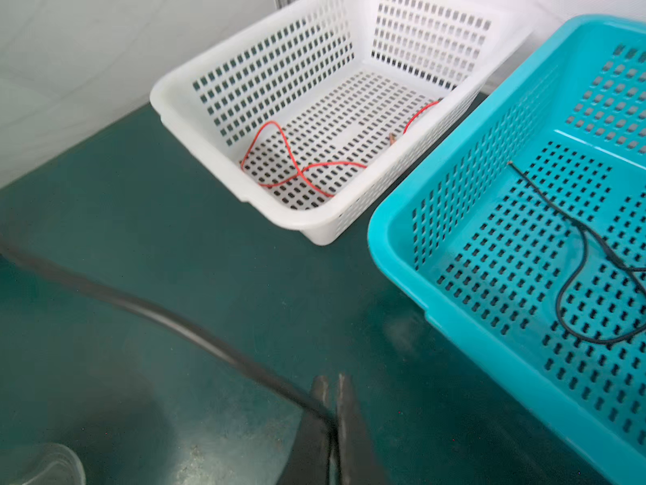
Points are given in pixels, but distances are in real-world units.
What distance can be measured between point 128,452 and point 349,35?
525mm

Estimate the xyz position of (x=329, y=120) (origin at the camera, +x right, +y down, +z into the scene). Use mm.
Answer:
(11, -163, 382)

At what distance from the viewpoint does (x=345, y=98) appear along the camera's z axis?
0.402 meters

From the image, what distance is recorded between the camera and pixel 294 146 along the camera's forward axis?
36.5 centimetres

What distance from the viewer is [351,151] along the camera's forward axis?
347 mm

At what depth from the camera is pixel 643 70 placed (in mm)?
247

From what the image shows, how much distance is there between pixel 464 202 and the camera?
0.254 m

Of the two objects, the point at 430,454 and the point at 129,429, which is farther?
the point at 129,429

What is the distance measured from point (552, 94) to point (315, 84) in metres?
0.300

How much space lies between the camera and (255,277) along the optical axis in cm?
28.7

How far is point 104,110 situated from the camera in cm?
47.2

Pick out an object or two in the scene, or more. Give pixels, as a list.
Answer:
- black strand [183, 324]

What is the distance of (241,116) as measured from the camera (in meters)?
0.363

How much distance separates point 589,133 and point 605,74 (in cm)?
5.9

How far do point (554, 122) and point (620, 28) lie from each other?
0.092 meters

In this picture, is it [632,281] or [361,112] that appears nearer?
[632,281]

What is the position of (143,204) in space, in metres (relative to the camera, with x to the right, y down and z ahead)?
(-0.231, -0.047, 0.359)

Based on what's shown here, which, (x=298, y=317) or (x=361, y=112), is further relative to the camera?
(x=361, y=112)
